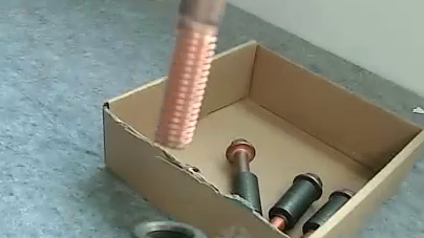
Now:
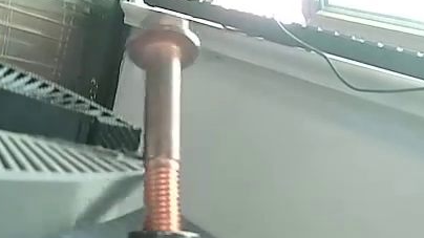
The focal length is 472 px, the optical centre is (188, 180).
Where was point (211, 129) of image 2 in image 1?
out of view
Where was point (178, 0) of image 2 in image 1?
out of view
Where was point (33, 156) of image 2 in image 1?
out of view
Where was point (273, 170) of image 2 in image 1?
out of view
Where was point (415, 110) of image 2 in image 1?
out of view
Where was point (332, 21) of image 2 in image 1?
out of view
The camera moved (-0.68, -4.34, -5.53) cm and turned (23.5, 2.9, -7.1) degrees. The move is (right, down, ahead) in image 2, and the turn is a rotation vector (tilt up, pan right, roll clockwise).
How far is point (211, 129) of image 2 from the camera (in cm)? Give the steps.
Match in image 1: out of view, so can't triangulate
Depth by eye ≈ 65.1 cm
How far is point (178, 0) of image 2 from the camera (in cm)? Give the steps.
Match in image 1: out of view, so can't triangulate
Depth by eye ≈ 62.2 cm
